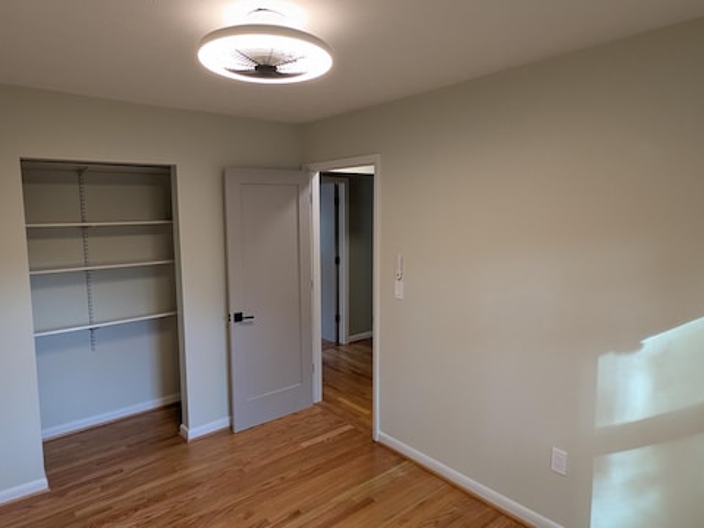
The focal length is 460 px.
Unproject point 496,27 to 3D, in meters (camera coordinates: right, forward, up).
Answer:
(0.58, 1.94, 0.96)

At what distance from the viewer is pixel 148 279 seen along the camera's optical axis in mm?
3776

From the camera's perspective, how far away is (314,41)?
160 cm

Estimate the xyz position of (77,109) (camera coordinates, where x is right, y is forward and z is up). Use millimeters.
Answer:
(-1714, 2726, 964)

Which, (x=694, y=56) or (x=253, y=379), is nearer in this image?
(x=694, y=56)

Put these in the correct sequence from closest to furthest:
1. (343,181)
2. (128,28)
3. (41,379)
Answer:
1. (128,28)
2. (41,379)
3. (343,181)

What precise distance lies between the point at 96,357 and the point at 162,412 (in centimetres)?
75

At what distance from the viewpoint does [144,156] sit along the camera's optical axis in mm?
3044

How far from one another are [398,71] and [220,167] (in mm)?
1605

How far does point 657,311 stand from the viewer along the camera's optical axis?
2.14 metres

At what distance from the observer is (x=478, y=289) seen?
110 inches

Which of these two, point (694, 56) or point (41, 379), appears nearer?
point (694, 56)

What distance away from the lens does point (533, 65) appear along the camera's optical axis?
245 cm

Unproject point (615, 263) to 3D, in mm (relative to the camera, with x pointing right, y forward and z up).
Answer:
(1207, 2251, 3)

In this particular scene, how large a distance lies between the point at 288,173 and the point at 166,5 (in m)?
2.14

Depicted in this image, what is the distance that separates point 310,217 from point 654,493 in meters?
2.82

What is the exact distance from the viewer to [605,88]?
7.27ft

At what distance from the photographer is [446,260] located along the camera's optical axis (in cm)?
295

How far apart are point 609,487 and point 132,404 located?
3.47m

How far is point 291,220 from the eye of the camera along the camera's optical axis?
3787mm

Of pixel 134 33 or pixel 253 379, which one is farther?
pixel 253 379

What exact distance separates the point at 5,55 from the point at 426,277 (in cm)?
258

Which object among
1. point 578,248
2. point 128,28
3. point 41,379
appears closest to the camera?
point 128,28
